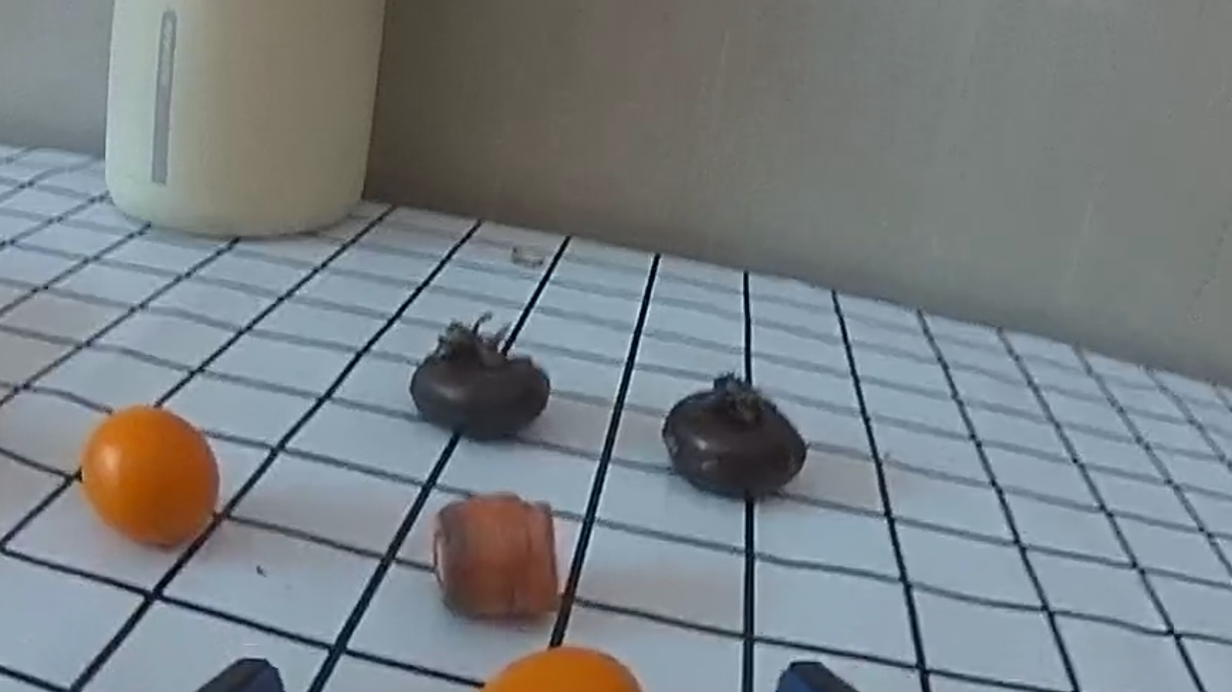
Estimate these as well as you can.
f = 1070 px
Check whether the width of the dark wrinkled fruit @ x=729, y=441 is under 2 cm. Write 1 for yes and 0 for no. 0
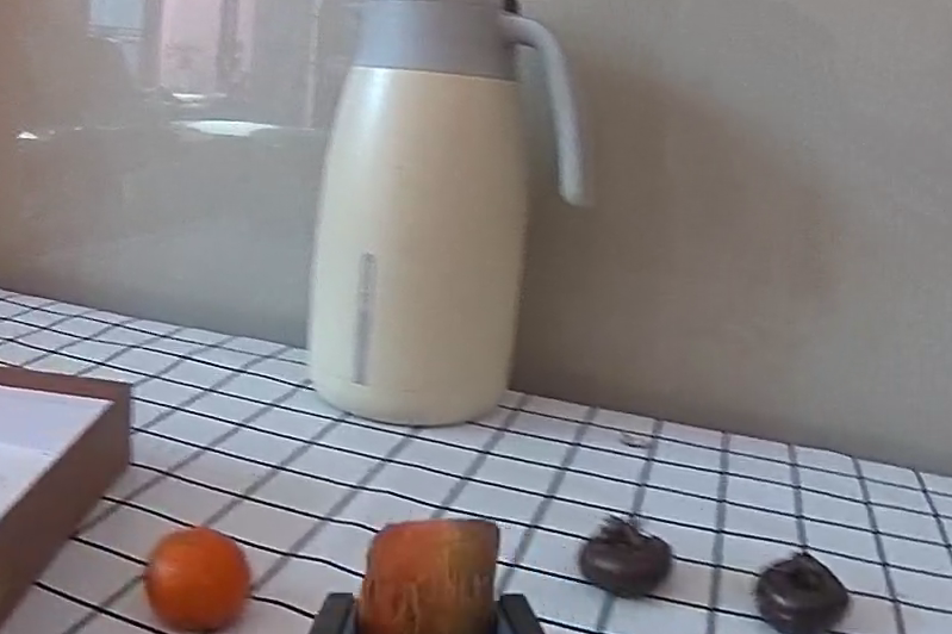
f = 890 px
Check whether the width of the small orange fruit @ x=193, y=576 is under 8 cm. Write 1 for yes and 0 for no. 1
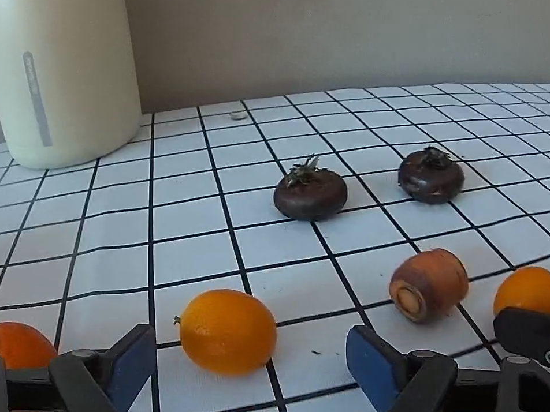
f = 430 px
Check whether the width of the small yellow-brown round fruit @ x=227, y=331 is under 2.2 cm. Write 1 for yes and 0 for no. 0
